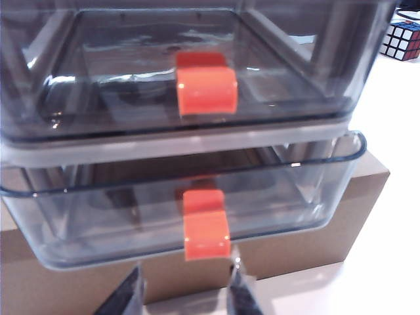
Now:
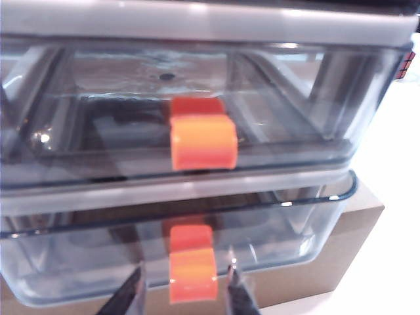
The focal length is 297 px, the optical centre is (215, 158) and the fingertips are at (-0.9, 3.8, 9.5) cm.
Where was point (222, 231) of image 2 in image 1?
[232, 194]
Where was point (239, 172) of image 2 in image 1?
[244, 126]
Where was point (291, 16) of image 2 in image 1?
out of view
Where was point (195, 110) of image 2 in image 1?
[199, 62]
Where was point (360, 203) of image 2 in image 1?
[366, 169]
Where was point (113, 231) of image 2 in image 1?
[131, 191]
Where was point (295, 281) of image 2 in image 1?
[306, 249]
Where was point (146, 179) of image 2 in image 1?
[157, 133]
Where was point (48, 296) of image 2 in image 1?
[69, 259]
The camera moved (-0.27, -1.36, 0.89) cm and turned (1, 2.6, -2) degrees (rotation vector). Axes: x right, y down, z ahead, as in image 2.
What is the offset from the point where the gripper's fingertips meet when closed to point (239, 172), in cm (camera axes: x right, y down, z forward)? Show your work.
Match in image 1: (244, 126)
Lens distortion: small
Without the rotation = (244, 126) rotated by (-1, -2.6, 2) degrees = (231, 132)
Disparity in y = 132 - 172 = -40 px
Pixels from centre = 132 - 158 = -26 px
Depth = (focal length * move down - pixels from centre * move ahead) / disparity = (297 * (-1.36) - (-26) * 0.89) / (-40) = (-403.92 - (-23.14)) / (-40) = -380.78 / (-40) = 9.5 cm
Right of the camera = (x - centre x) * depth / focal length = (239 - 215) * 9.5 / 297 = 0.8 cm
Down from the camera = (y - centre y) * depth / focal length = (172 - 158) * 9.5 / 297 = 0.4 cm
From the fingertips = (right, down, depth) - fingertips = (0.8, 0.4, 9.5) - (-0.9, 3.8, 9.5) = (1.7, -3.4, 0.0) cm
Would the fingertips close on that exact spot? no
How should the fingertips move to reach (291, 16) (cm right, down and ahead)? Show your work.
Match in image 1: out of view, so can't triangulate
Depth by eye: about 7.7 cm
Right of the camera = (x - centre x) * depth / focal length = (291 - 215) * 7.7 / 297 = 2.0 cm
Down from the camera = (y - centre y) * depth / focal length = (16 - 158) * 7.7 / 297 = -3.7 cm
From the fingertips = (right, down, depth) - fingertips = (2.0, -3.7, 7.7) - (-0.9, 3.8, 9.5) = (2.9, -7.5, -1.8) cm
Would the fingertips close on that exact spot? no
